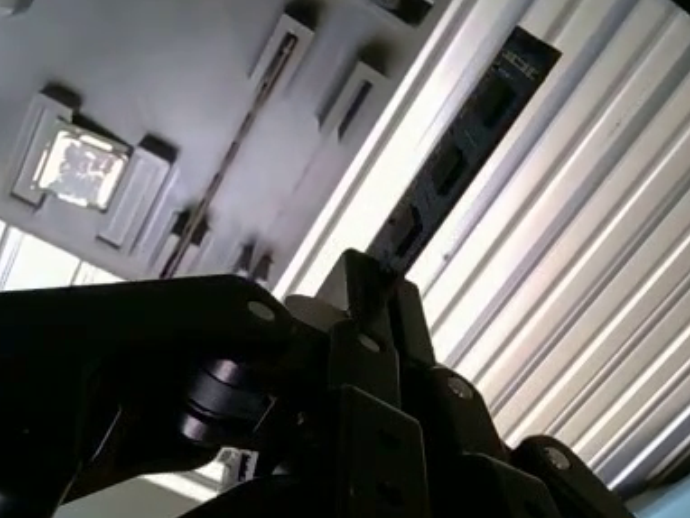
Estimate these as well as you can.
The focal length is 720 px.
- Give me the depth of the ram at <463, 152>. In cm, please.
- About 14.1 cm.
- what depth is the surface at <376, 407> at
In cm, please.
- About 9.5 cm.
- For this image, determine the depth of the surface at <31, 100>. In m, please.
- About 0.326 m.
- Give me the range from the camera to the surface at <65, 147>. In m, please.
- About 0.326 m.
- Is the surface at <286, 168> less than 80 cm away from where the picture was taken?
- Yes.
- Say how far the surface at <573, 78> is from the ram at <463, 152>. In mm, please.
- About 215 mm.
